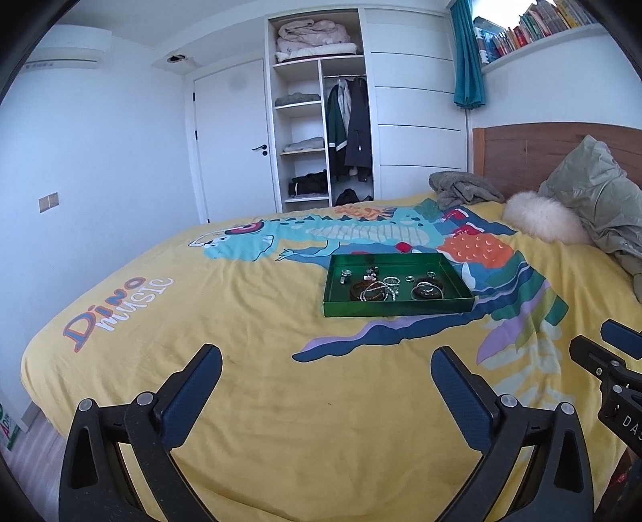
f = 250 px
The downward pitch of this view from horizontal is 25 deg.
